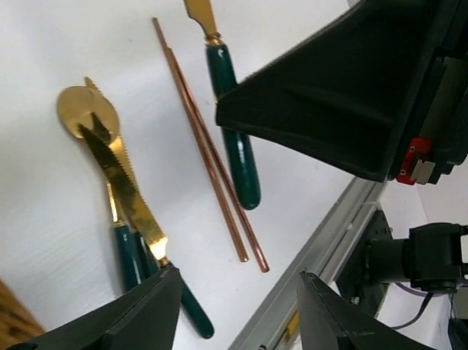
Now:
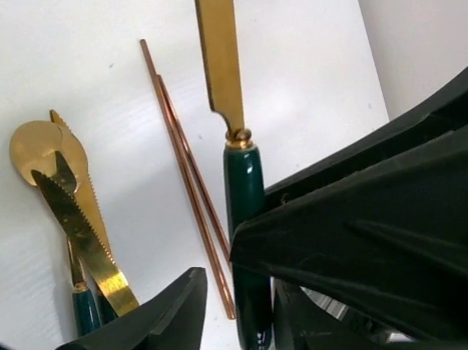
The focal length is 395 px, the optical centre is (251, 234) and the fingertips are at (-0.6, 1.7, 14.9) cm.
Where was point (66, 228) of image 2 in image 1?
[106, 173]
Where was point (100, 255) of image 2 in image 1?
[134, 197]
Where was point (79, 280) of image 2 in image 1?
[118, 217]
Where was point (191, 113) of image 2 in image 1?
[199, 81]
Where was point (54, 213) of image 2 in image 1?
[97, 160]
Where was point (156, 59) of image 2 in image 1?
[167, 35]
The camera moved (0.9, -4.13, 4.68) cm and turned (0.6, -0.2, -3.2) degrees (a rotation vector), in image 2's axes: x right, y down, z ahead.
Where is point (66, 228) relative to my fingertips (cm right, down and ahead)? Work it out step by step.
Match in image 1: (106, 173)
Lens distortion: small
Without the rotation = (106, 173) rotated by (-0.6, 0.2, 3.2) degrees = (111, 169)
Parallax in y = 169 - 228 = -59 px
Pixels from centre = 169 - 234 = -65 px
Depth = (focal length × move down - pixels from centre × move ahead) / parallax = (395 × (-4.13) - (-65) × 4.68) / (-59) = (-1631.35 - (-304.2)) / (-59) = -1327.15 / (-59) = 22.5 cm
Right of the camera = (x - centre x) × depth / focal length = (66 - 251) × 22.5 / 395 = -10.5 cm
Down from the camera = (y - centre y) × depth / focal length = (228 - 234) × 22.5 / 395 = -0.3 cm
From the fingertips = (right, down, depth) - fingertips = (-10.5, -0.3, 22.5) - (-0.6, 1.7, 14.9) = (-9.9, -2.0, 7.6) cm
Would the fingertips close on that exact spot? no
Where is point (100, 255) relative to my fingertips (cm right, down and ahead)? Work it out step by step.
Match in image 1: (134, 197)
Lens distortion: small
Without the rotation = (134, 197) rotated by (-0.6, 0.2, 3.2) degrees = (138, 195)
Parallax in y = 195 - 255 = -60 px
Pixels from centre = 195 - 234 = -39 px
Depth = (focal length × move down - pixels from centre × move ahead) / parallax = (395 × (-4.13) - (-39) × 4.68) / (-60) = (-1631.35 - (-182.52)) / (-60) = -1448.83 / (-60) = 24.1 cm
Right of the camera = (x - centre x) × depth / focal length = (100 - 251) × 24.1 / 395 = -9.2 cm
Down from the camera = (y - centre y) × depth / focal length = (255 - 234) × 24.1 / 395 = 1.3 cm
From the fingertips = (right, down, depth) - fingertips = (-9.2, 1.3, 24.1) - (-0.6, 1.7, 14.9) = (-8.6, -0.4, 9.2) cm
Would the fingertips close on that exact spot? no
